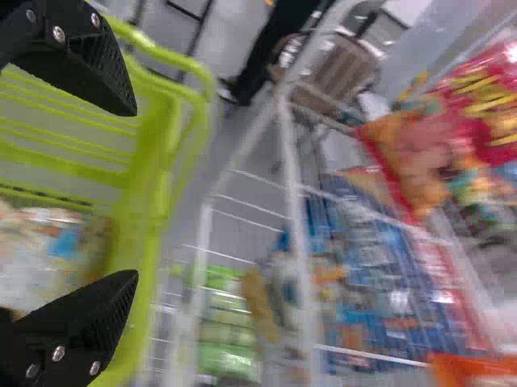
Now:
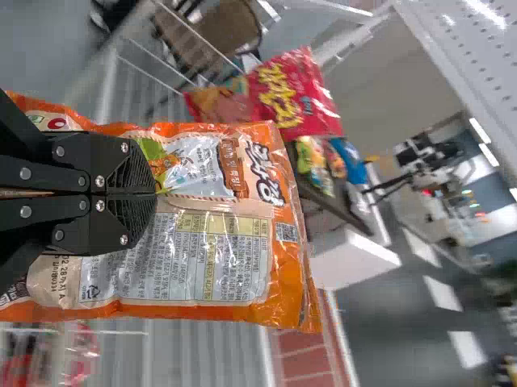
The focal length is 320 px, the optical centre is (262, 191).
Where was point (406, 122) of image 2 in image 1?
out of view
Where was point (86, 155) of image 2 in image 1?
moved
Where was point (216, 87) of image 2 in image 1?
[391, 114]
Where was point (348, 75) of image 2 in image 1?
hidden
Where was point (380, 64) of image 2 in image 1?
out of view
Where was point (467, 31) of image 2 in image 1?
out of view
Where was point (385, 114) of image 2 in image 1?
out of view
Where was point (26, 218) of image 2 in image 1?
on the gripper
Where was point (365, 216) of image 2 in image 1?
out of view
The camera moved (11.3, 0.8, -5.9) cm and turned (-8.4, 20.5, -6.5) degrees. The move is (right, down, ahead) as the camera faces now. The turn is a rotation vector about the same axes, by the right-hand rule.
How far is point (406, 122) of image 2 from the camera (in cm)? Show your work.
In image 1: out of view, so can't triangulate
Depth ≈ 214.7 cm
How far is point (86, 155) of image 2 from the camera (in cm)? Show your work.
In image 1: it moved, so can't triangulate
Depth ≈ 12.1 cm
